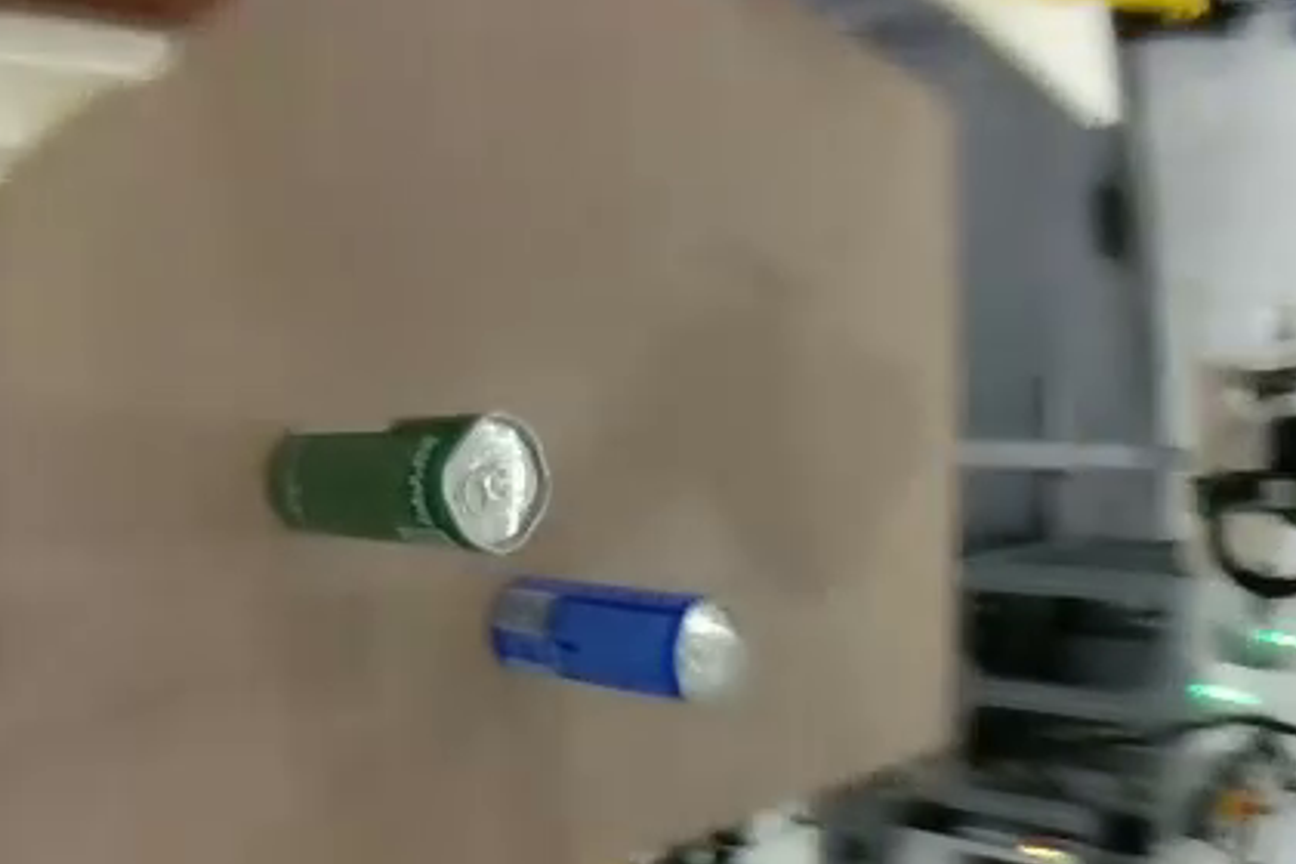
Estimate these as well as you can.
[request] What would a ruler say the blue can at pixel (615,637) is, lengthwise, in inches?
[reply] around 5.6 in
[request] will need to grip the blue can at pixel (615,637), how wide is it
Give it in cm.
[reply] It measures about 5.1 cm.
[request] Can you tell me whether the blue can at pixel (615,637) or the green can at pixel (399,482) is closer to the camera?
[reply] the green can
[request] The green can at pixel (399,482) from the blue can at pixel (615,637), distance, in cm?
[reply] Straight line: 16.5 cm.
